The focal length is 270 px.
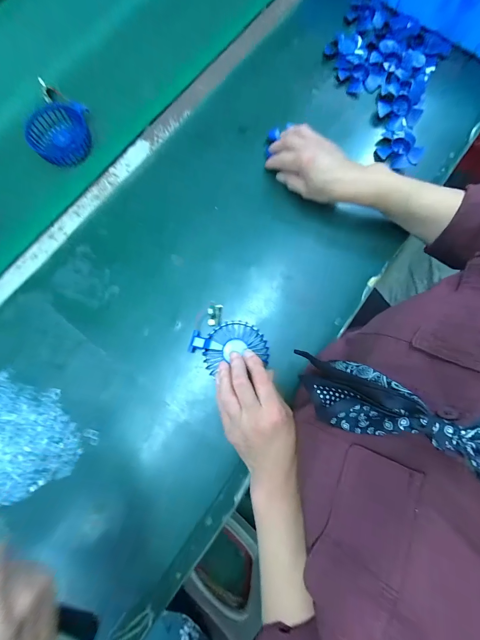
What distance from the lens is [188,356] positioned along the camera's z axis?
36.8 cm

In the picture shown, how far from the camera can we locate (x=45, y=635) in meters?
0.214

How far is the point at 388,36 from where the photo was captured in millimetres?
475

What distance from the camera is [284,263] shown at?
0.399 m

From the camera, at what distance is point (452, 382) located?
0.203 metres

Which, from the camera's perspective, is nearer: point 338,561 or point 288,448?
point 338,561

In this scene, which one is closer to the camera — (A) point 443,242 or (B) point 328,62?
(A) point 443,242

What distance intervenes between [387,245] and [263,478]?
0.361m

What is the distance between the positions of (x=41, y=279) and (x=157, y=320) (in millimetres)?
172

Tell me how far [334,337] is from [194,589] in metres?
0.587

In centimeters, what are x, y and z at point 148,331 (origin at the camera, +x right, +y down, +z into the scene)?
(-12.7, 1.6, 37.6)

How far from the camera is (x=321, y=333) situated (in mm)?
378

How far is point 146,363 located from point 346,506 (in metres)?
0.276

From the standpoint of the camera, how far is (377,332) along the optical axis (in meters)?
0.271

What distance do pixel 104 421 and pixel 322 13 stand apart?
77.6 centimetres

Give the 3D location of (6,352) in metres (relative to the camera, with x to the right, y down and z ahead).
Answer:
(-0.309, 0.042, 0.359)

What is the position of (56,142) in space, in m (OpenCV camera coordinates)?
(-0.289, -0.279, 0.428)

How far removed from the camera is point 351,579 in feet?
0.566

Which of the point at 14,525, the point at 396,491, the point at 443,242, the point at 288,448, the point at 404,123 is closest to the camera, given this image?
the point at 396,491

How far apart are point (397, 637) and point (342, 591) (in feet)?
0.106

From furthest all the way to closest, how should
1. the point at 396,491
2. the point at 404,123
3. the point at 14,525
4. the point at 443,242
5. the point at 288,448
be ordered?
the point at 404,123 > the point at 443,242 > the point at 14,525 > the point at 288,448 > the point at 396,491

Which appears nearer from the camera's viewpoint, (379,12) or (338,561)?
(338,561)

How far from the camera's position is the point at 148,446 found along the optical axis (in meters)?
0.349
